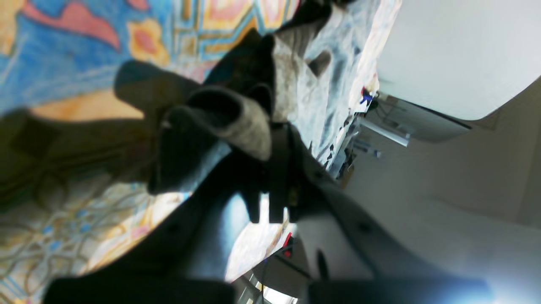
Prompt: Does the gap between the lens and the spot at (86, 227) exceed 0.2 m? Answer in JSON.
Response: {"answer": false}

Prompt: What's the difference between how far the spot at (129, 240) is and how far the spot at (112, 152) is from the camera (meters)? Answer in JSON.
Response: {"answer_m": 0.020}

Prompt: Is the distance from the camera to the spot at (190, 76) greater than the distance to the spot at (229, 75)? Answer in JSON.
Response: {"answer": false}

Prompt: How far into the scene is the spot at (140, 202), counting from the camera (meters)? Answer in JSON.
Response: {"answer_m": 0.096}

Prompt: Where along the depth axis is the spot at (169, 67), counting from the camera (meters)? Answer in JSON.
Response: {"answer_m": 0.085}

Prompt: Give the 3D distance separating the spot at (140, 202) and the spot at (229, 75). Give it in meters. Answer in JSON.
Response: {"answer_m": 0.072}

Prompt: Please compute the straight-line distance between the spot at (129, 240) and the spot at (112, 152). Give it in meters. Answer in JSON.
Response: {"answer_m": 0.043}

